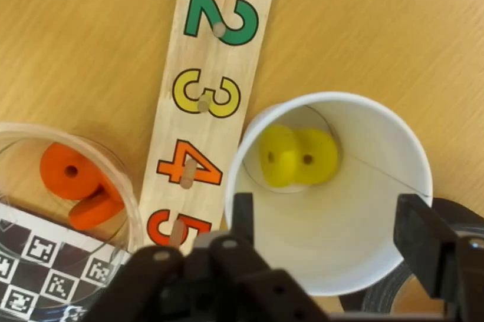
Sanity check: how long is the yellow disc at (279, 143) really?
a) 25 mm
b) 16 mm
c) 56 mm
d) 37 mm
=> d
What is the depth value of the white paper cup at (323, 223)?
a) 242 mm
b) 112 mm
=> a
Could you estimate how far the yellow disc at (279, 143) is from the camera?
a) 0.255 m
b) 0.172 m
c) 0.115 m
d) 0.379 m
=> a
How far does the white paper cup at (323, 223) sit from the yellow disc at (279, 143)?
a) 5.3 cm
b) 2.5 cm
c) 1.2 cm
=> a
